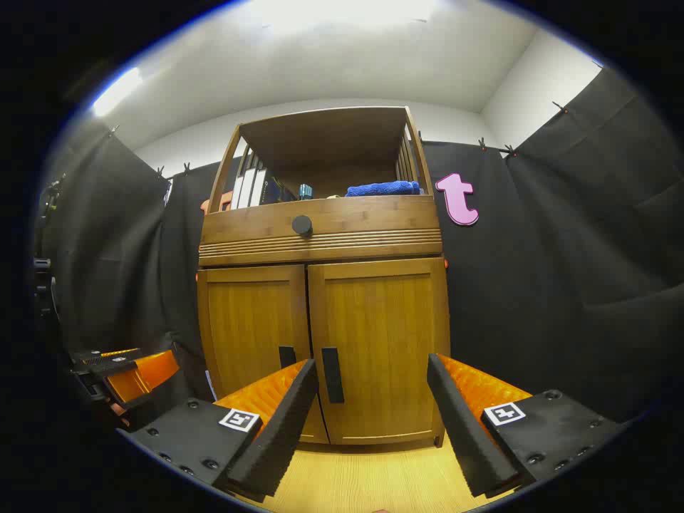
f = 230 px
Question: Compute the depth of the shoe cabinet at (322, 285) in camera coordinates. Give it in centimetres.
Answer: 43.5cm

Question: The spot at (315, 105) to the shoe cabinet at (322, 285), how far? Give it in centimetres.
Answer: 198.3cm

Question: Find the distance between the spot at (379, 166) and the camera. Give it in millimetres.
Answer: 890mm

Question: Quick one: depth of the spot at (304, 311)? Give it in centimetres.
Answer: 43.3cm

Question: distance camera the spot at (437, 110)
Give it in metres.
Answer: 1.606m

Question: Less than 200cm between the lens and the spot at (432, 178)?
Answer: Yep

